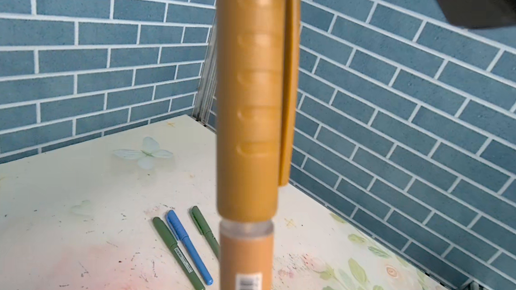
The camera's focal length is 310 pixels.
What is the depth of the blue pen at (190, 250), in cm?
48.1
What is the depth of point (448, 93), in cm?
55.4
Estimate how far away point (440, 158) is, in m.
0.593
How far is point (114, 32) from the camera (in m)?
0.543
